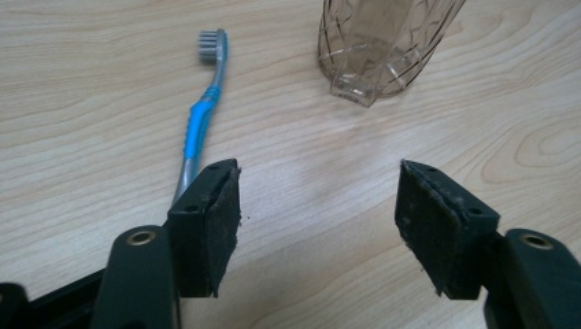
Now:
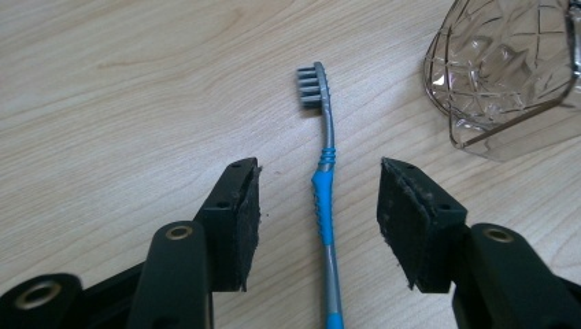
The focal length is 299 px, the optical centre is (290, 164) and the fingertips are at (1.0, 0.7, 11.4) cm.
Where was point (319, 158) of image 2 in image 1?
[203, 93]
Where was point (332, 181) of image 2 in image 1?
[209, 111]
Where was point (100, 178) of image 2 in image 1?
out of view
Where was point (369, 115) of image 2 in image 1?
[263, 76]
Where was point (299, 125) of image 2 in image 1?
[194, 75]
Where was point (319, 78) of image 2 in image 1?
[218, 38]
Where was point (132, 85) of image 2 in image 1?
[39, 29]
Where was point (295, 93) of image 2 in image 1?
[197, 53]
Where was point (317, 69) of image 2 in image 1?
[218, 32]
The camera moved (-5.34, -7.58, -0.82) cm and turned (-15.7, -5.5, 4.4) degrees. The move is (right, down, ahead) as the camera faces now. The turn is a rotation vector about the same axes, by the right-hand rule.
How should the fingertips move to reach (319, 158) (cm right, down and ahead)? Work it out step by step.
Match in image 1: (203, 93)
Lens distortion: small
Corrected for the turn = (203, 93) rotated by (15.7, 5.5, -4.4) degrees = (217, 8)
Parallax in y = 8 - 158 = -150 px
Pixels from centre = 8 - 164 = -156 px
Depth = (focal length × move down - pixels from centre × move ahead) / parallax = (299 × (-7.58) - (-156) × (-0.82)) / (-150) = (-2266.42 - 127.92) / (-150) = -2394.34 / (-150) = 16.0 cm
Right of the camera = (x - centre x) × depth / focal length = (319 - 290) × 16.0 / 299 = 1.6 cm
Down from the camera = (y - centre y) × depth / focal length = (158 - 164) × 16.0 / 299 = -0.3 cm
From the fingertips = (right, down, depth) - fingertips = (1.6, -0.3, 16.0) - (1.0, 0.7, 11.4) = (0.6, -1.0, 4.6) cm
Between the fingers? no
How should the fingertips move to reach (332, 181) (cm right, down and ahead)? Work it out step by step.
Match in image 1: (209, 111)
Lens distortion: small
Corrected for the turn = (209, 111) rotated by (15.7, 5.5, -4.4) degrees = (226, 28)
Parallax in y = 28 - 181 = -153 px
Pixels from centre = 28 - 164 = -136 px
Depth = (focal length × move down - pixels from centre × move ahead) / parallax = (299 × (-7.58) - (-136) × (-0.82)) / (-153) = (-2266.42 - 111.52) / (-153) = -2377.94 / (-153) = 15.5 cm
Right of the camera = (x - centre x) × depth / focal length = (332 - 290) × 15.5 / 299 = 2.2 cm
Down from the camera = (y - centre y) × depth / focal length = (181 - 164) × 15.5 / 299 = 0.9 cm
From the fingertips = (right, down, depth) - fingertips = (2.2, 0.9, 15.5) - (1.0, 0.7, 11.4) = (1.2, 0.2, 4.1) cm
Between the fingers? no
